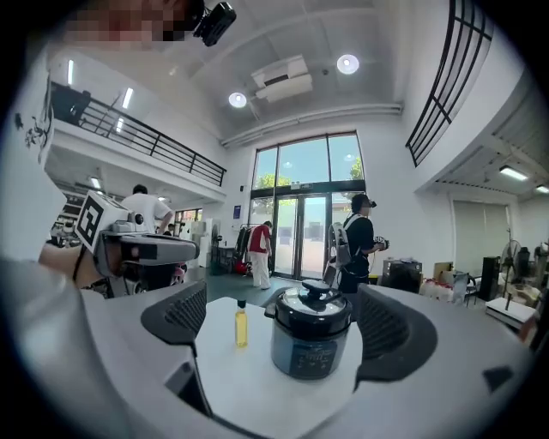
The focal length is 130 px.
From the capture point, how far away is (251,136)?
4567 mm

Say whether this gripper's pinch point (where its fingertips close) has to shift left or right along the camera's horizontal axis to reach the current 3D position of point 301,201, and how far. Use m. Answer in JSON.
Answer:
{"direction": "right", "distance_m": 0.789}

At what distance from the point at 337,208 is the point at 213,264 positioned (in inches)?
173.05

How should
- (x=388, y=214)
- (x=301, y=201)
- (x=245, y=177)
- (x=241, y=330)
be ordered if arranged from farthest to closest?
1. (x=245, y=177)
2. (x=301, y=201)
3. (x=388, y=214)
4. (x=241, y=330)

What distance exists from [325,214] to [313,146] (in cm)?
249.1

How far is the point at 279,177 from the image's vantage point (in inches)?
179.28

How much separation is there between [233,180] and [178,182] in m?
2.123

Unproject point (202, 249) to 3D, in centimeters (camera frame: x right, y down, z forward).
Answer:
(-295.5, 105.7, 472.1)

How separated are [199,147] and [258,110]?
8.994 ft

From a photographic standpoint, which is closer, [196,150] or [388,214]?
[388,214]

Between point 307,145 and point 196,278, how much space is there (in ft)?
18.550

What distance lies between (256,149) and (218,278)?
5.123 metres

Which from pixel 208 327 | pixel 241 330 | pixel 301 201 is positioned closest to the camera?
pixel 241 330

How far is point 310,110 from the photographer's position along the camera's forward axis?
3.478 m

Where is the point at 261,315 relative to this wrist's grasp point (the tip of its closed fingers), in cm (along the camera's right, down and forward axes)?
(-9.2, 52.9, 60.6)

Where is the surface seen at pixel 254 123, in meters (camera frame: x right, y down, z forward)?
(-0.949, -4.171, 4.652)

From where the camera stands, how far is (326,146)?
3.850 meters

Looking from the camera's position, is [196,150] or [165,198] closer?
[196,150]

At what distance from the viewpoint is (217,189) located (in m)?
4.870

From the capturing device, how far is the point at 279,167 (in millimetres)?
4610

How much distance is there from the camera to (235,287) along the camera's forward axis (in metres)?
3.029

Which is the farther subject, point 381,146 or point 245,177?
point 245,177

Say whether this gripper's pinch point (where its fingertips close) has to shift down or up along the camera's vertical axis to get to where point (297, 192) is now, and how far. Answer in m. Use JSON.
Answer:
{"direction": "up", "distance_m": 1.031}

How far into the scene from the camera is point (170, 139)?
10.067 feet

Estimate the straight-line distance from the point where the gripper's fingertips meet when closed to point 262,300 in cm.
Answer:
287.3

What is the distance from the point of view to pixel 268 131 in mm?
4315

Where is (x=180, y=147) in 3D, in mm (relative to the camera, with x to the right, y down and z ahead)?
(-3339, -2629, 3510)
